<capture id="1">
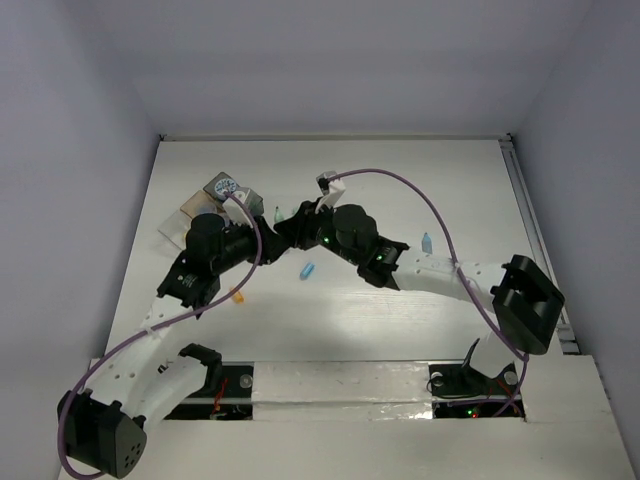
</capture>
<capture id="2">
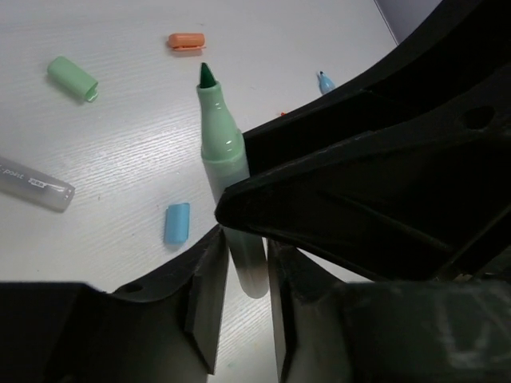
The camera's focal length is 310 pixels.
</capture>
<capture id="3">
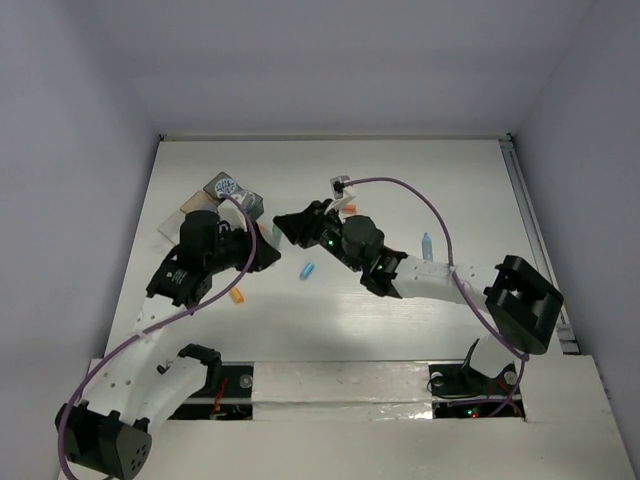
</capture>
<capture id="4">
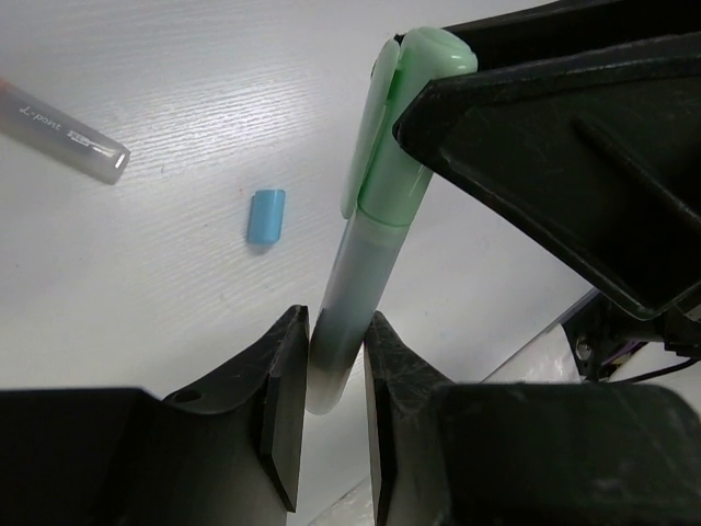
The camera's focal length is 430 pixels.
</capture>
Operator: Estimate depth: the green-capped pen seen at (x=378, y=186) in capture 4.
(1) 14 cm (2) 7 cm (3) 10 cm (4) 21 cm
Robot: (3) 10 cm
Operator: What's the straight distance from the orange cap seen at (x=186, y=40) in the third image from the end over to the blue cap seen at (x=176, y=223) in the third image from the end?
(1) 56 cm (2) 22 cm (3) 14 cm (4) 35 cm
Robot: (2) 22 cm
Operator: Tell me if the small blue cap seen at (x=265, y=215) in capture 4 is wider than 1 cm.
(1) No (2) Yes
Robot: (2) Yes
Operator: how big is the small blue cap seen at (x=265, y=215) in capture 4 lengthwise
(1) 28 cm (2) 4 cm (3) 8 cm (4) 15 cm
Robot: (2) 4 cm
